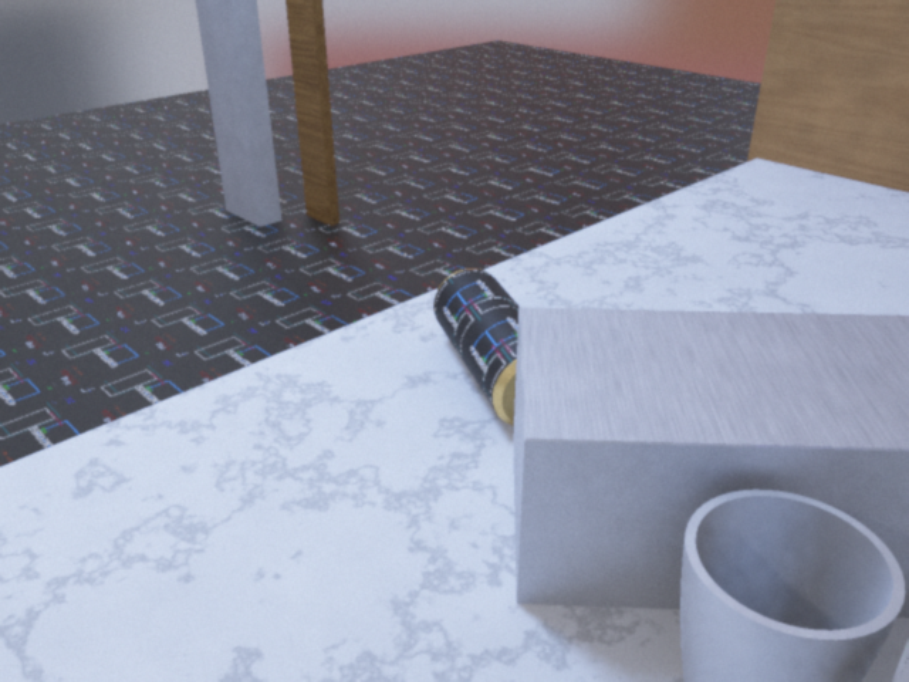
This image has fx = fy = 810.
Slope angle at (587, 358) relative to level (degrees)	0 deg
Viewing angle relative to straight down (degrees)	61 deg
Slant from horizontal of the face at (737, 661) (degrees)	84 deg
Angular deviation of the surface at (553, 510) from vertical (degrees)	0 deg
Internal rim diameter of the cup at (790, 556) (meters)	0.068 m
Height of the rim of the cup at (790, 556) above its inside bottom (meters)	0.077 m
